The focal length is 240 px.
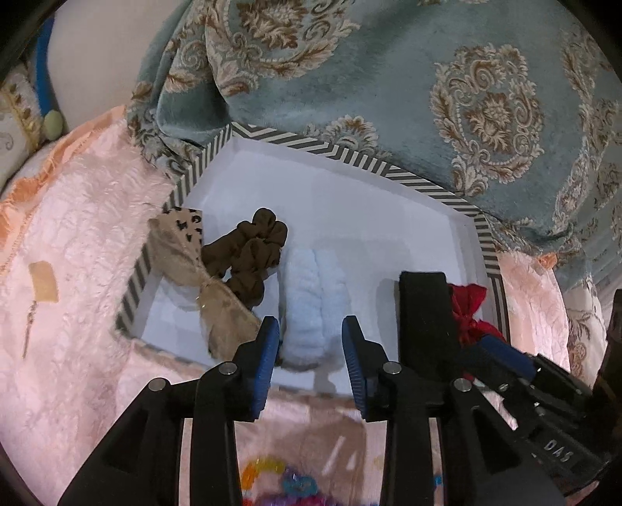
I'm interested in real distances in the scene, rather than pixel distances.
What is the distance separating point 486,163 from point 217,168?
33.9 centimetres

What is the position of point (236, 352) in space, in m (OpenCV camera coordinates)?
(-0.030, 0.037, 0.089)

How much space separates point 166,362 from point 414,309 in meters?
0.189

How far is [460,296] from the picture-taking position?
200mm

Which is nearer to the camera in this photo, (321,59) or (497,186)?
(321,59)

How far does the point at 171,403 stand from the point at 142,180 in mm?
244

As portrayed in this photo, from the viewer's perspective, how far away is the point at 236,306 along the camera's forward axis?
0.130m

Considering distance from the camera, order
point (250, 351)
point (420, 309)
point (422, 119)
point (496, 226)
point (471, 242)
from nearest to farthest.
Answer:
1. point (250, 351)
2. point (420, 309)
3. point (422, 119)
4. point (471, 242)
5. point (496, 226)

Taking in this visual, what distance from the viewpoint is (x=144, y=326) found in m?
0.138

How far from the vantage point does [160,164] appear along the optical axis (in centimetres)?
21.0

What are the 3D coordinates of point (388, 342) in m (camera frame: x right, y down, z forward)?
(0.062, 0.066, 0.179)

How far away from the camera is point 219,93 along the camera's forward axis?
0.213 m

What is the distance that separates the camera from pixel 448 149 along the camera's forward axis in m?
0.237

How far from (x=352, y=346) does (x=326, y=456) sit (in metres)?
0.102

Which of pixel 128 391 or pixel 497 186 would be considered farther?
pixel 497 186

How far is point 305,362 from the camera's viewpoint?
0.137 m

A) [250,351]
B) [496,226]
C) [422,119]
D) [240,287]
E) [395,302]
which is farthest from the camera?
[496,226]

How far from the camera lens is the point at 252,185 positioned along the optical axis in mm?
217

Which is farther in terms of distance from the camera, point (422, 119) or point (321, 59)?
point (422, 119)

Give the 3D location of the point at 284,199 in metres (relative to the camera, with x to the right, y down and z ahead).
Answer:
(-0.025, -0.058, 0.220)

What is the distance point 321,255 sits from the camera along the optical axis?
166 millimetres

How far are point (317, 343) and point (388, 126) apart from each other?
23.9 cm
